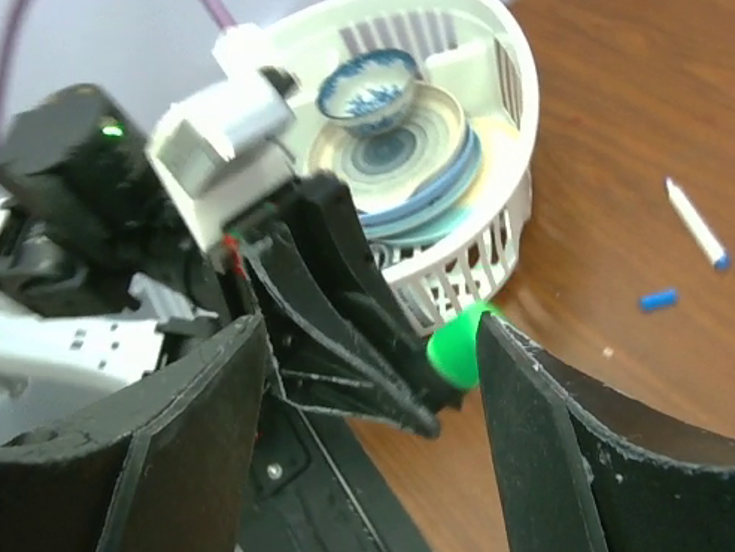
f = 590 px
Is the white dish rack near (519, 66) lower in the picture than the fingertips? No
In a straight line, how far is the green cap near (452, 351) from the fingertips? Approx. 8.8 centimeters
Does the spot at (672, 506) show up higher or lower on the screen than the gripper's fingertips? Lower
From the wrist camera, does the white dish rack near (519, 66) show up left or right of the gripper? Right
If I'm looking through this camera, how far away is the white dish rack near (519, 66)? Approx. 53.4 centimeters
